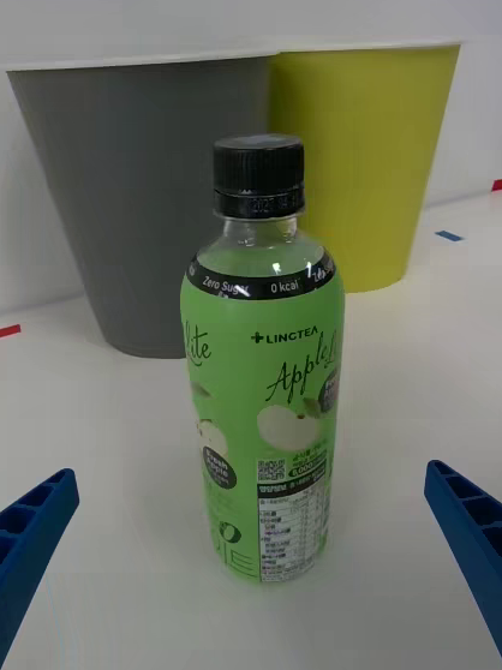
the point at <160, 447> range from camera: 32.3 cm.
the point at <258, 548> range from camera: 21.8 cm.
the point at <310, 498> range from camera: 20.8 cm.
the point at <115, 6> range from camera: 43.0 cm.
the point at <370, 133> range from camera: 41.3 cm.
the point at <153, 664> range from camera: 20.6 cm.
